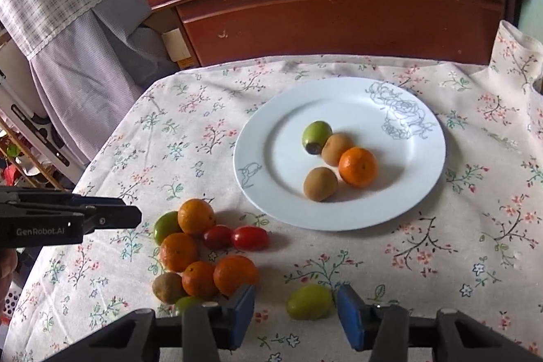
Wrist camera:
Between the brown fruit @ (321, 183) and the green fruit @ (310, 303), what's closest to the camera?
green fruit
